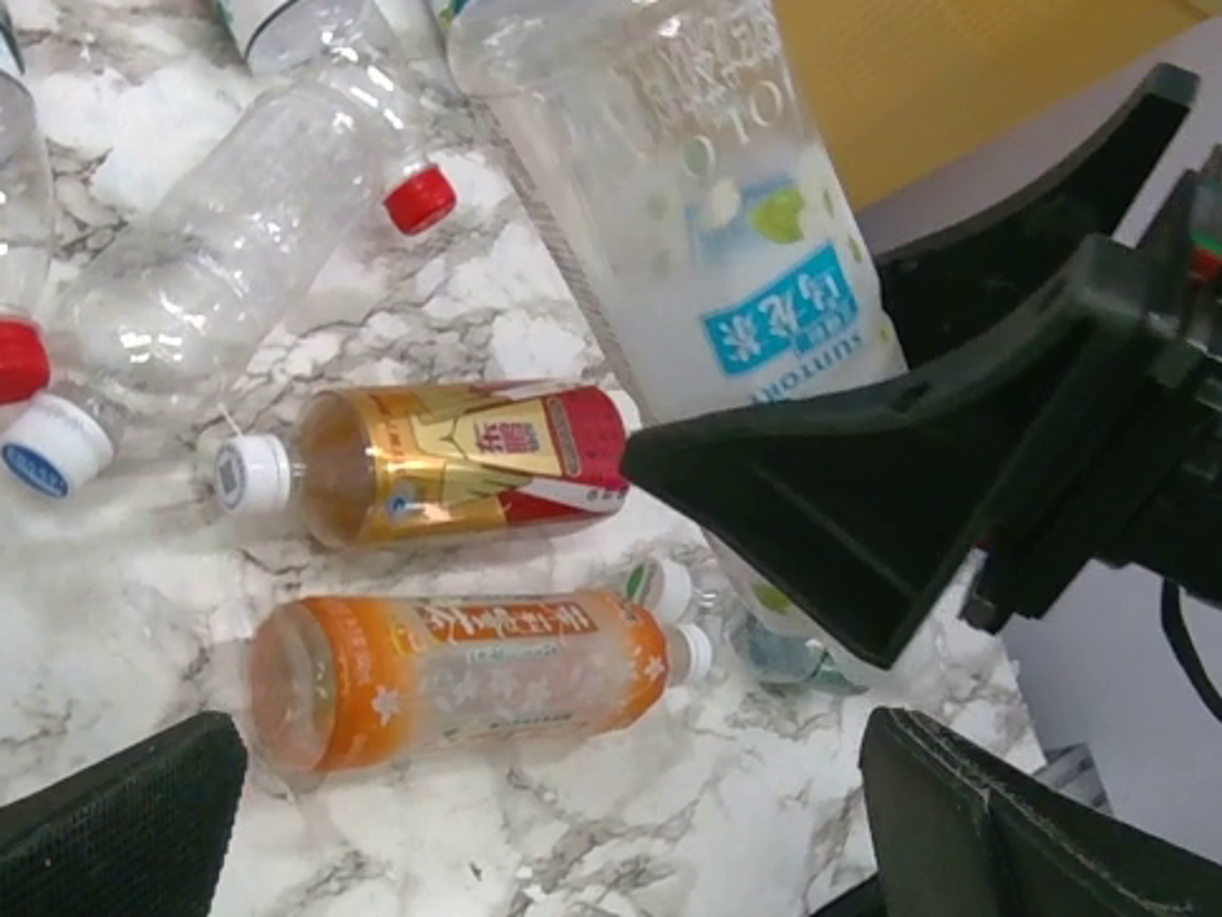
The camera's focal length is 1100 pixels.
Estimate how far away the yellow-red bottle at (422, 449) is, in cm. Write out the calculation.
Physical size ≈ 6.3 cm
Endpoints: (420, 387), (427, 543)
Size in pixels = √((427 − 420)² + (543 − 387)²) = 156 px
Distance = focal length × physical size / size in pixels = 1100 × 6.3 / 156 = 44.4 cm
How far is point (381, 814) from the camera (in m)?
0.443
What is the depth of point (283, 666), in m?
0.394
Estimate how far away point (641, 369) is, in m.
0.245
